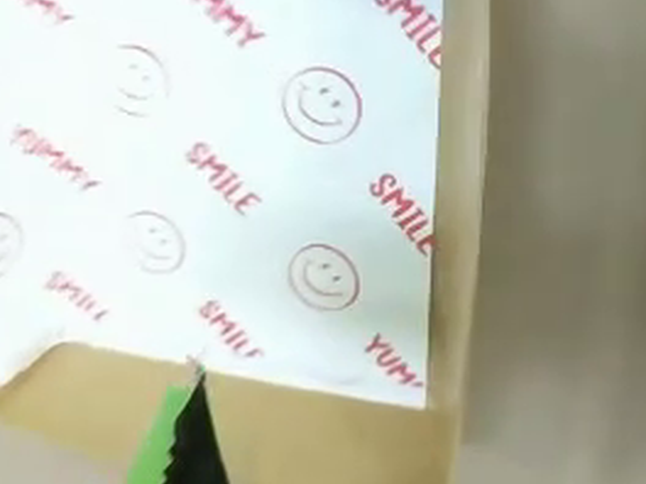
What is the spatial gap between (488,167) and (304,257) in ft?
0.168

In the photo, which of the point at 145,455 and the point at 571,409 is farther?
the point at 571,409

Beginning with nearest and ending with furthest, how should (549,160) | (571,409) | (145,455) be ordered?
(145,455)
(549,160)
(571,409)

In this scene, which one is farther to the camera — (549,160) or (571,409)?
(571,409)

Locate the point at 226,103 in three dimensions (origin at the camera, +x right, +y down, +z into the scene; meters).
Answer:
(-0.022, -0.031, 0.199)

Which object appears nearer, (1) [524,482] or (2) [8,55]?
(2) [8,55]

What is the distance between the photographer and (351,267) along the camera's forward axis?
0.690ft

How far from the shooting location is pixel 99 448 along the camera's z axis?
225 millimetres

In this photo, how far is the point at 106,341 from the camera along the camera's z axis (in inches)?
9.69

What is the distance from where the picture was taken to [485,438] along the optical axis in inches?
8.70

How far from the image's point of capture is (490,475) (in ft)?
0.742

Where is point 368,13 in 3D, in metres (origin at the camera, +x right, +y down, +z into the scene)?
(0.009, -0.047, 0.180)

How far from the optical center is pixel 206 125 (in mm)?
203

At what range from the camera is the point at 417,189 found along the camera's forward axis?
0.196 metres

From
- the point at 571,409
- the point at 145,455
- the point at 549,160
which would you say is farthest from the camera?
the point at 571,409

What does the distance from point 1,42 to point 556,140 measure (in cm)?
12.6

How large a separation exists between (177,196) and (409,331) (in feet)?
0.213

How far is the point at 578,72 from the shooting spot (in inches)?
6.78

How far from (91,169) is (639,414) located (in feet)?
0.482

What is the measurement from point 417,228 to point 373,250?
13 mm

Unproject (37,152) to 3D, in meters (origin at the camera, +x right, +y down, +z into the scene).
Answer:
(-0.071, -0.021, 0.211)

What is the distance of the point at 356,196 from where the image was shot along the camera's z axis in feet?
0.662

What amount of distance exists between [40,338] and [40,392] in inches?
0.60
